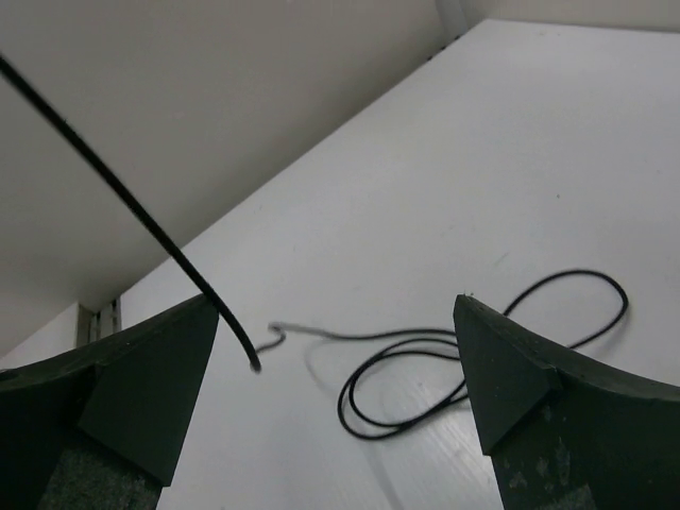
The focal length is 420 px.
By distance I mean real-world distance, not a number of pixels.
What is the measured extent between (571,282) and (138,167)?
55.8 centimetres

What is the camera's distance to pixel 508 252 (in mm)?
348

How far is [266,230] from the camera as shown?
54.0 centimetres

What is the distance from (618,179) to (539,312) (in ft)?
0.47

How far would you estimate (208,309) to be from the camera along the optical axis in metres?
0.14

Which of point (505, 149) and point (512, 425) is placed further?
point (505, 149)

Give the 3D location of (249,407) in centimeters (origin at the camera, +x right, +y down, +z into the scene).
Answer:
(-8.9, 13.7, 36.6)

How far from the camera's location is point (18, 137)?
511 mm

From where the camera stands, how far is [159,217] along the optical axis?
24.68 inches

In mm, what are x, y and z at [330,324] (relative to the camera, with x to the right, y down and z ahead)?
(-17, 67, 386)

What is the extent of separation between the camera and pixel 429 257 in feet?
1.26

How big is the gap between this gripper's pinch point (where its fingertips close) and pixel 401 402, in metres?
0.19

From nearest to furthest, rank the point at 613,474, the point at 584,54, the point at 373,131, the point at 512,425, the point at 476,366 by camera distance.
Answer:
the point at 613,474, the point at 512,425, the point at 476,366, the point at 584,54, the point at 373,131

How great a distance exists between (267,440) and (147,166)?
0.43 m

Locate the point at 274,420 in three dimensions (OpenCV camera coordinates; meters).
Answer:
(-0.062, 0.140, 0.346)

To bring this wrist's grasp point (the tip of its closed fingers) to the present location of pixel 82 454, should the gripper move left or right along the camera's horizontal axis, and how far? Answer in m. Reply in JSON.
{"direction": "left", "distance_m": 0.044}

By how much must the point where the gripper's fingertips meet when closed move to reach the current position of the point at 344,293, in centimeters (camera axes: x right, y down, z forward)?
(0.1, 2.1, 25.4)

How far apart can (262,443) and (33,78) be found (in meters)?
0.50

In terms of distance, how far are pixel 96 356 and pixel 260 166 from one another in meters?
0.60

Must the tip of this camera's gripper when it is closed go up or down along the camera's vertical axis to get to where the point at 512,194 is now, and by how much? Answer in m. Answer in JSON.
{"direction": "up", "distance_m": 0.072}

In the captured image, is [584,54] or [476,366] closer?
[476,366]

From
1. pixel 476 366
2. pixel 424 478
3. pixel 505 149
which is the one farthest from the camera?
pixel 505 149

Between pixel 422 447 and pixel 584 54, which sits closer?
pixel 422 447

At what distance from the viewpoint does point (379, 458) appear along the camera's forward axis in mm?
286

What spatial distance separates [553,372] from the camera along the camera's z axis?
3.17 inches

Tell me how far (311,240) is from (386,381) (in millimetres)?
208

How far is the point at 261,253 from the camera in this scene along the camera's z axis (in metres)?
0.51
